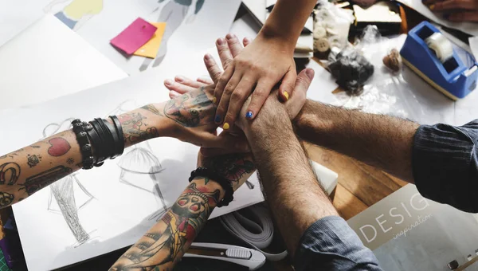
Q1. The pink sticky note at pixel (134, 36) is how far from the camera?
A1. about 112.4 centimeters

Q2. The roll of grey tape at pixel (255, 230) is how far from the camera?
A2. about 96.3 centimeters

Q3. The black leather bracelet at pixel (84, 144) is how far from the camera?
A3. about 89.9 centimeters

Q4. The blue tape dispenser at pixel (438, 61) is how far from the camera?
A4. about 105.9 centimeters

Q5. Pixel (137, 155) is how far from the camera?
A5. about 99.3 centimeters

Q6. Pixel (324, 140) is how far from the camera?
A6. about 95.2 centimeters

